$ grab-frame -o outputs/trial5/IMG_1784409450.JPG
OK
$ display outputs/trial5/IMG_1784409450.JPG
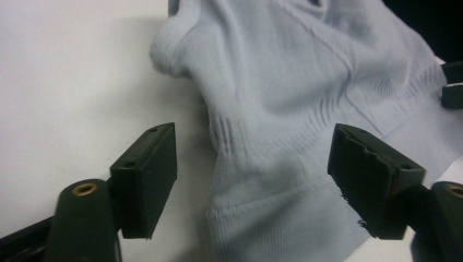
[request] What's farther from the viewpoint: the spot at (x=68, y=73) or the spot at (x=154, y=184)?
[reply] The more distant is the spot at (x=68, y=73).
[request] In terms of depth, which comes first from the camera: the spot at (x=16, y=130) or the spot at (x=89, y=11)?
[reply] That's the spot at (x=16, y=130).
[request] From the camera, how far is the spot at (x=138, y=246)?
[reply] About 11.6 cm from the camera.
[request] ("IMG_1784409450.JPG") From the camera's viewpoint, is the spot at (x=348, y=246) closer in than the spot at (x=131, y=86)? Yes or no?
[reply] Yes
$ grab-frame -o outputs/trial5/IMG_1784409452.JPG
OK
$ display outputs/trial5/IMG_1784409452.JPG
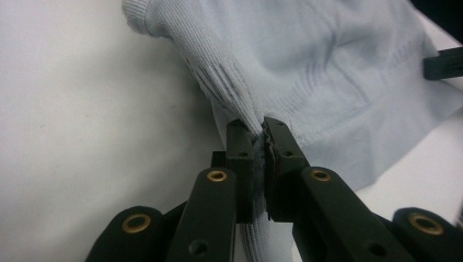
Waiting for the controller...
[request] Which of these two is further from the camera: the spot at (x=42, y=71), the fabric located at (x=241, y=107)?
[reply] That's the spot at (x=42, y=71).
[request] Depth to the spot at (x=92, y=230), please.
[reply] 11.3 cm, roughly.
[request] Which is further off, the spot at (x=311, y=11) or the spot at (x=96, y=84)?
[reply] The more distant is the spot at (x=311, y=11).
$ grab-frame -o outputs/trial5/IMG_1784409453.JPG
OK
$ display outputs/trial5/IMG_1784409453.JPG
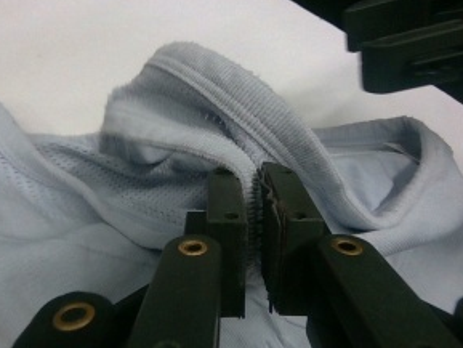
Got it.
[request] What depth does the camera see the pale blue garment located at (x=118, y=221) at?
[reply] I'd say 17.3 cm.
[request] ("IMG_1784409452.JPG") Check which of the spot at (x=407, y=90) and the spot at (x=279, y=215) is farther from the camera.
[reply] The spot at (x=407, y=90), I'd say.
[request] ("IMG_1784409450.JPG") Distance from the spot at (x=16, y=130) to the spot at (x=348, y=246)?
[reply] I'd say 20.6 cm.
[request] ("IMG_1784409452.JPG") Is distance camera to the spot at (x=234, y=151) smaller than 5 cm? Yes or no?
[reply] No
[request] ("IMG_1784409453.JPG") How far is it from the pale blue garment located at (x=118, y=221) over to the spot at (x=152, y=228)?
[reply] Close to 2.0 cm.
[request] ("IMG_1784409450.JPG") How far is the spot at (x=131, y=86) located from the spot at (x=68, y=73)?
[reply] About 4.2 cm apart.
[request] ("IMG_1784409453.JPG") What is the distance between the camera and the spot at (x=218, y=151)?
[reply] 11.5 cm, roughly.
